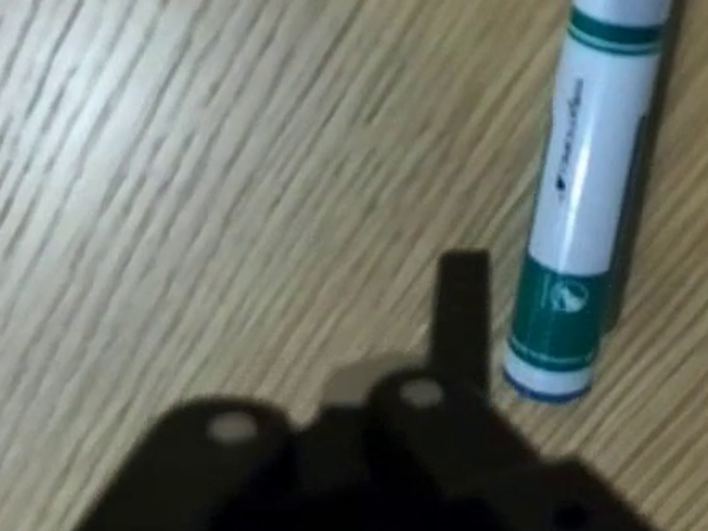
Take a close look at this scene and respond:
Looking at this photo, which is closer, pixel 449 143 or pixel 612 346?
pixel 449 143

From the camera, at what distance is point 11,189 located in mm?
246

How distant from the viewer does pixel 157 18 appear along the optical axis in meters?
0.220

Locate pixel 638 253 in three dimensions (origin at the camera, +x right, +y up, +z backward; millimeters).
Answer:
(58, 2, -236)

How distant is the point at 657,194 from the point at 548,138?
0.090 feet

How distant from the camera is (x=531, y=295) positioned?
0.229m

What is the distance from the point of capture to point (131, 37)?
0.223 meters

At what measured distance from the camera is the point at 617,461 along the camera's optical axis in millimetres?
269

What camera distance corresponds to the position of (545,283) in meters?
0.225

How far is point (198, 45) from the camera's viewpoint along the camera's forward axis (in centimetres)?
22.2

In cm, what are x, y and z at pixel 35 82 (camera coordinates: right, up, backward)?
(-6.0, 3.5, -23.1)

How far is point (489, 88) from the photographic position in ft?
0.718

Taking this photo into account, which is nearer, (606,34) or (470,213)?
(606,34)

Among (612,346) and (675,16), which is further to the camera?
(612,346)

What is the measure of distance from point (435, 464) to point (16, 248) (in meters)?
0.166

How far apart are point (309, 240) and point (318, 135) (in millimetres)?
25

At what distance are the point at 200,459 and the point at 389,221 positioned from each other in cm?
13.1

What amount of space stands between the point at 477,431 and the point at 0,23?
147 millimetres

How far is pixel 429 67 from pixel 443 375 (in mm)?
104

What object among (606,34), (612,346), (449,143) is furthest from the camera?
(612,346)

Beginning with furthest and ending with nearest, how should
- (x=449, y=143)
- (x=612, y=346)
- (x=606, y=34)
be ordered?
(x=612, y=346) → (x=449, y=143) → (x=606, y=34)

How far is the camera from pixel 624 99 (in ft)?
0.661

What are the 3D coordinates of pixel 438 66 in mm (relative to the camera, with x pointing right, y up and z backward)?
(16, 37, -218)
